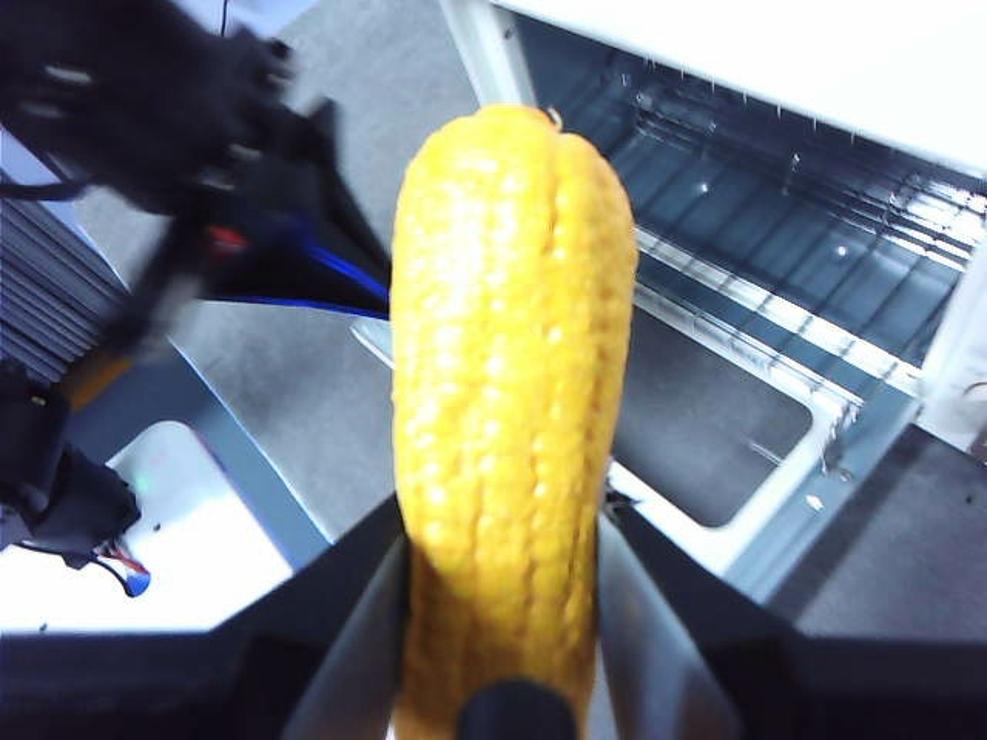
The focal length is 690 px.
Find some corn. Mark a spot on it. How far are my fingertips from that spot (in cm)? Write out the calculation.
Where the fingertips would meet: at (505, 501), depth ≈ 13.4 cm
Corn: at (515, 255), depth ≈ 9.7 cm
Forward = object depth - fingertip depth = 9.7 - 13.4 = -3.7 cm
Right of the fingertips ≈ 0.2 cm
Down from the fingertips ≈ -4.2 cm
Distance = √(forward² + right² + down²) = √((-3.7)² + 0.2² + (-4.2)²) = 5.6 cm
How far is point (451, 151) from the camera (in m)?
0.102
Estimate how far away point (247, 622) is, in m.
0.079
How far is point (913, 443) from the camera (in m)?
0.387
